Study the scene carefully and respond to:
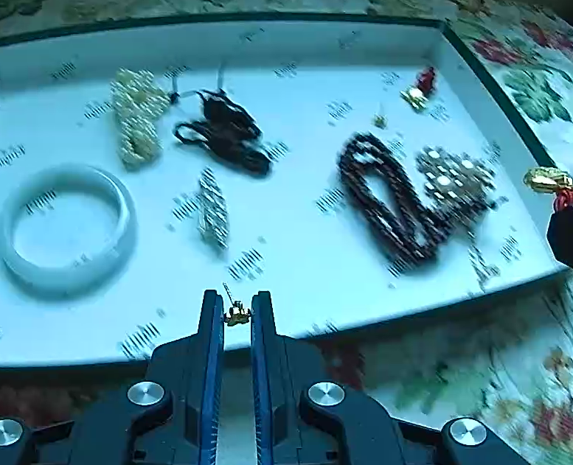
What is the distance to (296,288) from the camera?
20.7 centimetres

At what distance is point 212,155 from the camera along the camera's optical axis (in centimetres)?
24.2

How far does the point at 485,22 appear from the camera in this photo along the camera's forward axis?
1.456 ft

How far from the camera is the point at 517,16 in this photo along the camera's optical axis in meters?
0.480

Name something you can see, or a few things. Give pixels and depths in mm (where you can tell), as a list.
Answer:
- white bangle [68,229]
- red-cord gold charm [551,181]
- silver brooch [212,217]: 214 mm
- small gold earring [236,312]
- red-gold charm [419,91]: 294 mm

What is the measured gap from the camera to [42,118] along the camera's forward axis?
23.9cm

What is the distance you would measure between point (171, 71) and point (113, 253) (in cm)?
14.1

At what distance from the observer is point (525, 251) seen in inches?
9.48

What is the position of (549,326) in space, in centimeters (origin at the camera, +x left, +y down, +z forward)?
(-14.6, 5.4, 21.8)

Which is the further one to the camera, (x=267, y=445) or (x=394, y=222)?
(x=394, y=222)

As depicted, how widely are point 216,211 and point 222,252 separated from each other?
20 mm

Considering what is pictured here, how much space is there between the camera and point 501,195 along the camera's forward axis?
262 millimetres

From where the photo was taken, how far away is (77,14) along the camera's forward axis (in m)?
0.332

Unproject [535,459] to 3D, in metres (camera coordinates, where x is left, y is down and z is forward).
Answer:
(-0.122, 0.111, 0.176)

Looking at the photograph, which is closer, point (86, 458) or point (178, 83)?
point (86, 458)

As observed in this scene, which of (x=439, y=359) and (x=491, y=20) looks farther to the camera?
(x=491, y=20)

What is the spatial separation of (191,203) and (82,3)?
0.264 metres

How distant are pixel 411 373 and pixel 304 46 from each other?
22.4cm
